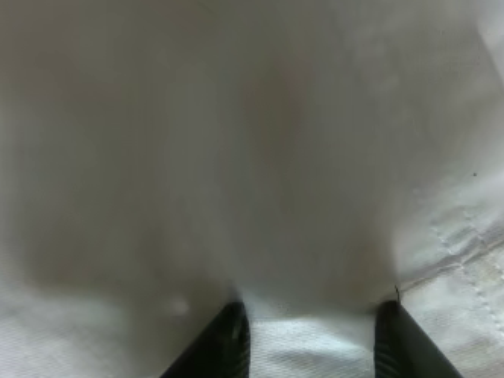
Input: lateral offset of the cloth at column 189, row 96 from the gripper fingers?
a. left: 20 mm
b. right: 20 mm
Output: a
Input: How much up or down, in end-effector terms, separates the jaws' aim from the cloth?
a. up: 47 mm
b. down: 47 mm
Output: a
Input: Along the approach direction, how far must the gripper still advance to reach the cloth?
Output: 8 mm
